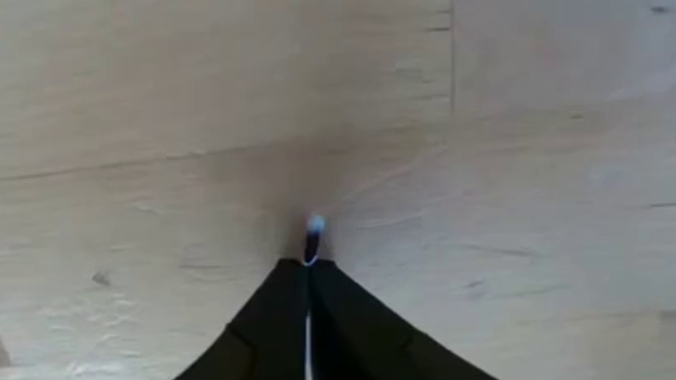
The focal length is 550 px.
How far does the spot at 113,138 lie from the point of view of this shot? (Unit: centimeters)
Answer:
8.9 centimeters.
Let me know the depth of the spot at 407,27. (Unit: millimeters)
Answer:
85 millimeters.
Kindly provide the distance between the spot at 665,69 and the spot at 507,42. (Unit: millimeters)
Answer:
25 millimeters.
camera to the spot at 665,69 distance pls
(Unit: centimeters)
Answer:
9.2 centimeters.
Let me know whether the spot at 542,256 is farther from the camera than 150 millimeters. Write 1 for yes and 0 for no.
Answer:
0
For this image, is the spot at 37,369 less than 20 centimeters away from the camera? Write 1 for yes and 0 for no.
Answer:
1
